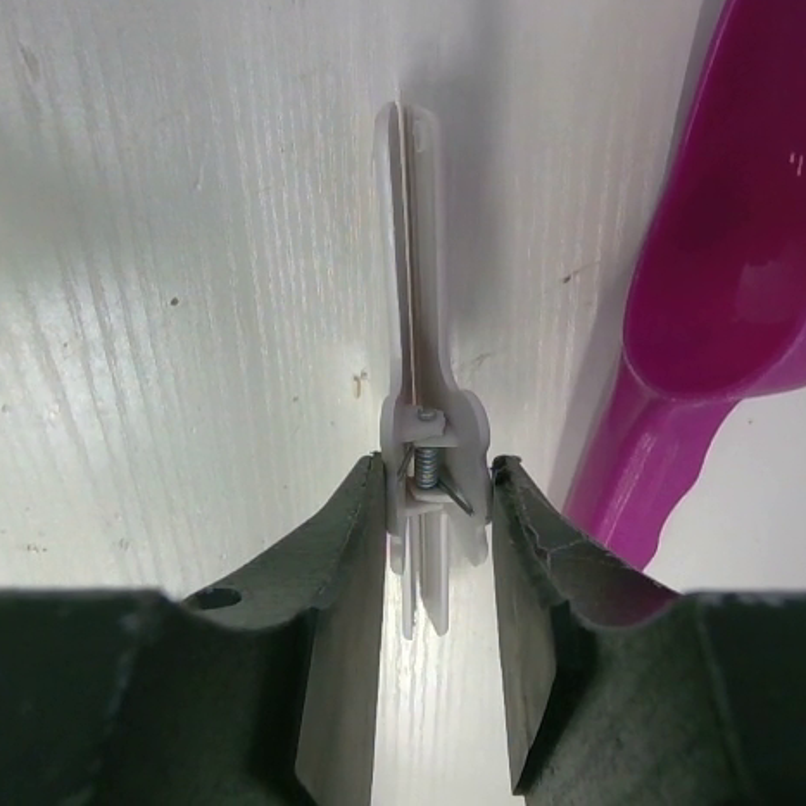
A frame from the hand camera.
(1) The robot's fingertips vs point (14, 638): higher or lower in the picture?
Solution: In the picture, the robot's fingertips appear higher than point (14, 638).
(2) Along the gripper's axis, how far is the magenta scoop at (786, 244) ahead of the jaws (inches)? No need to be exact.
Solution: 1 inch or so.
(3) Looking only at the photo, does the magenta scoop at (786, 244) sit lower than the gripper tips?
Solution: No.
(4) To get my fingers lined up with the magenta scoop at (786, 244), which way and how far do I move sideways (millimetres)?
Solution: Something like 69 millimetres to the right.
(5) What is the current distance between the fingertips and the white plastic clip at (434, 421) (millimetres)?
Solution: It measures 11 millimetres.
